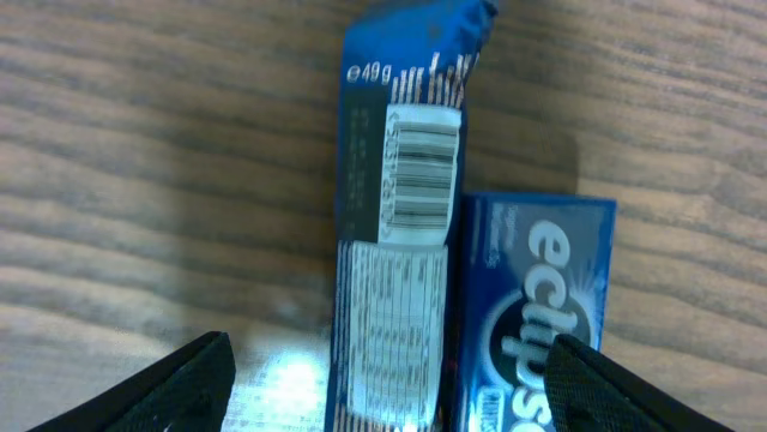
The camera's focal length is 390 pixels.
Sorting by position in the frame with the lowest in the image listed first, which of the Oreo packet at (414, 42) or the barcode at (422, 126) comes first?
the barcode
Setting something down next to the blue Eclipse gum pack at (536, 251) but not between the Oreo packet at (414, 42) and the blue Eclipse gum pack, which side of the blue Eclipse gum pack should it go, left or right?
right
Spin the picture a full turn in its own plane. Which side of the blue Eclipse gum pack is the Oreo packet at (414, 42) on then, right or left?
left
